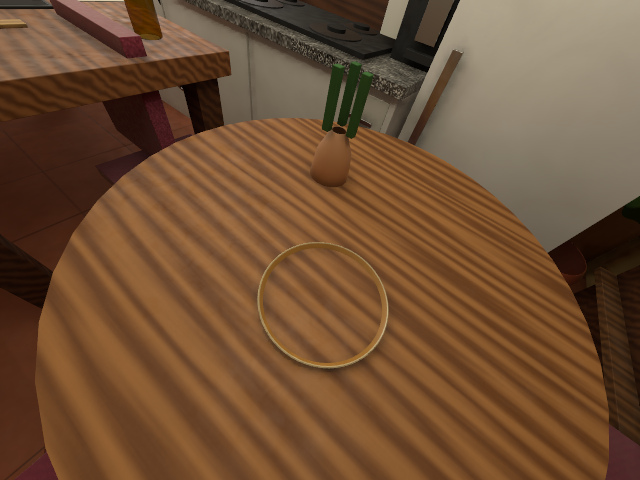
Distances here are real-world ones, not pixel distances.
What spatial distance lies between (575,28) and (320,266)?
1.051 meters

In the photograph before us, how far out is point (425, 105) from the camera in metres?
1.027

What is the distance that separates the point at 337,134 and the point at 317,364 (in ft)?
1.714

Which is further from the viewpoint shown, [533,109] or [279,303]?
[533,109]

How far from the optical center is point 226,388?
0.357 m

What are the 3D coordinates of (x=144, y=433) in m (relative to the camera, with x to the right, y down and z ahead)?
(-0.232, 0.256, 0.313)

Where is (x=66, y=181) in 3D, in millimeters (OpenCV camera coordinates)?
(-1617, -373, 1509)

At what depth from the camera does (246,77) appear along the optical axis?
149.8 cm

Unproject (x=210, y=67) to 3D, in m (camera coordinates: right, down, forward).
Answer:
(-0.403, -0.635, 0.871)

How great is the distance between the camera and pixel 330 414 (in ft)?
1.180

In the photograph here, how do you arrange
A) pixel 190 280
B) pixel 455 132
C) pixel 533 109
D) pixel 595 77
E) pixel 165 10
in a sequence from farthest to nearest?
pixel 165 10 → pixel 455 132 → pixel 533 109 → pixel 595 77 → pixel 190 280

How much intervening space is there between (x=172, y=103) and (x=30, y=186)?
1.288 m

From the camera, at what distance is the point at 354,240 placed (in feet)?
1.905

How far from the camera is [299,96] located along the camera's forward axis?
52.85 inches

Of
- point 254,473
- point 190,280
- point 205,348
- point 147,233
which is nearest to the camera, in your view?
point 254,473

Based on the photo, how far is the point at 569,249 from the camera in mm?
1342

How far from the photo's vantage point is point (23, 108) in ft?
1.905

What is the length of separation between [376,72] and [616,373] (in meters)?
1.435

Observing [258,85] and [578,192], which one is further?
[258,85]

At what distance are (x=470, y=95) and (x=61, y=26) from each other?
1457mm

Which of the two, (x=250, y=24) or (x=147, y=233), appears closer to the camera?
(x=147, y=233)

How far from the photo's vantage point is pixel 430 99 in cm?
100.3

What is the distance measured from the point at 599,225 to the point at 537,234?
1185 mm
